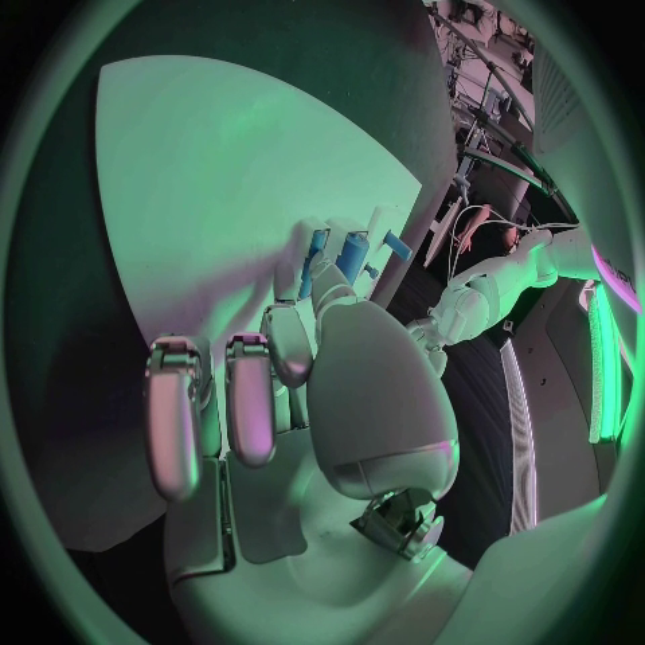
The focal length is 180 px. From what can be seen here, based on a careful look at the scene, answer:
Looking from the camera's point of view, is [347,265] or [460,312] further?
[460,312]

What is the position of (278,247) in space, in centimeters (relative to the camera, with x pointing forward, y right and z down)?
(12.1, -2.7, -4.1)

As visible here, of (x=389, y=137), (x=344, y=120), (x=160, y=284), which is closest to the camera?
(x=160, y=284)

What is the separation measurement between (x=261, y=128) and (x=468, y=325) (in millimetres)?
399

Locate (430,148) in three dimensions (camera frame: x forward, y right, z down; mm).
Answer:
(213, 190, -233)

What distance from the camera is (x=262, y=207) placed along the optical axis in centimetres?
9.4

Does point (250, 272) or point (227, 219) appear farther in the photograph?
point (250, 272)

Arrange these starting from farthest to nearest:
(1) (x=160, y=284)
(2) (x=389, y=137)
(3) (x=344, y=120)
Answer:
(2) (x=389, y=137), (3) (x=344, y=120), (1) (x=160, y=284)

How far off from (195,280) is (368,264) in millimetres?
222

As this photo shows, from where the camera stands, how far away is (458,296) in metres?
0.295

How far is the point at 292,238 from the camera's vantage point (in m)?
0.126

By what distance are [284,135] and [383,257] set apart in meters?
0.256

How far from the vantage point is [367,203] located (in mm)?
171

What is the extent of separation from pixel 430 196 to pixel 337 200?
38.5 centimetres

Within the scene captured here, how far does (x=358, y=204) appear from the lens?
6.32 inches

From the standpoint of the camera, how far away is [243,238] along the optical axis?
0.096 metres

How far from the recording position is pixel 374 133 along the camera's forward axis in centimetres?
11.9

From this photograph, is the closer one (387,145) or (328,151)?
(328,151)

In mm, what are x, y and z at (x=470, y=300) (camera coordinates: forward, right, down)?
(272, 296, -33)

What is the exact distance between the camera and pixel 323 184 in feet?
0.382

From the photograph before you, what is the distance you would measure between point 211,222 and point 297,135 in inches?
2.42

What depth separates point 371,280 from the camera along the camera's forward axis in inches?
12.54

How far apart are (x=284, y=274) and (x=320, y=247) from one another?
33 mm
